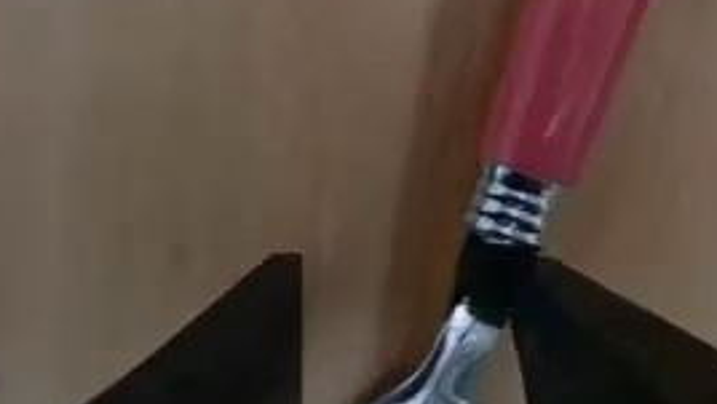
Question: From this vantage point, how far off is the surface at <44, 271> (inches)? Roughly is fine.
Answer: The camera sees the surface at <44, 271> at a depth of 4 in.

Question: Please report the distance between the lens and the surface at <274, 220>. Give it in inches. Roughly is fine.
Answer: The depth of the surface at <274, 220> is 4 in.

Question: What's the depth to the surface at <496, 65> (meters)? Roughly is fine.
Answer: Looking through the camera, the surface at <496, 65> is about 0.11 m away.

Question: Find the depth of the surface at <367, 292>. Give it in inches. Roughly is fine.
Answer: The distance between the lens and the surface at <367, 292> is 5 in.

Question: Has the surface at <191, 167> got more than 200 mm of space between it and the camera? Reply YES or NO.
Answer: NO

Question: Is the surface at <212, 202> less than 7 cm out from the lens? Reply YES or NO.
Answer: NO

